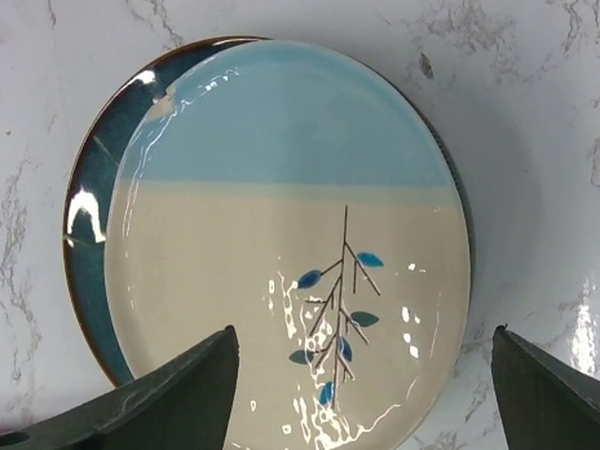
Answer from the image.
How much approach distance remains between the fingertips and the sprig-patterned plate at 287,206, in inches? 3.7
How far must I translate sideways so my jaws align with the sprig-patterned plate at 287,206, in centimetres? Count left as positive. 3.5
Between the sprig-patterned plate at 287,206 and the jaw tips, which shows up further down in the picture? the jaw tips
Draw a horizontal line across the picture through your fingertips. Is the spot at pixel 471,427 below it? yes
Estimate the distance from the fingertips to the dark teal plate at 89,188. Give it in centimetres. 21.1
